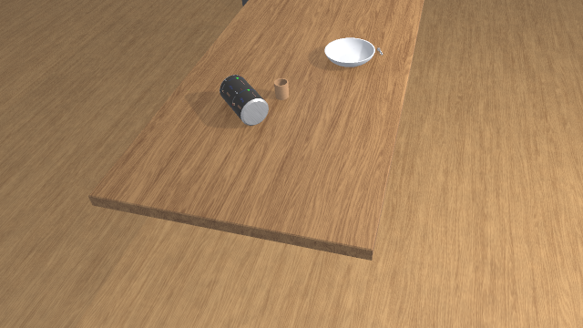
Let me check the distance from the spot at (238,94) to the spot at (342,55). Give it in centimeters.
about 35.1 cm
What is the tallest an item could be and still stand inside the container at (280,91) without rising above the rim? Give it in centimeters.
about 3.7 cm
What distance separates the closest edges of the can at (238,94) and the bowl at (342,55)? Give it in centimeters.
about 22.3 cm
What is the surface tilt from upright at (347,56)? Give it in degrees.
about 88°
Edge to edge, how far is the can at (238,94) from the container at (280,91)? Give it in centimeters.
about 5.0 cm
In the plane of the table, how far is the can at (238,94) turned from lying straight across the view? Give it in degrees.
about 60°
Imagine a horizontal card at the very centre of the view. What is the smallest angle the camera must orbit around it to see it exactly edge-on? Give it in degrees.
about 42°
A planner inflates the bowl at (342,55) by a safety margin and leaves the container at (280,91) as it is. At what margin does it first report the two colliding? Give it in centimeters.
about 14.6 cm
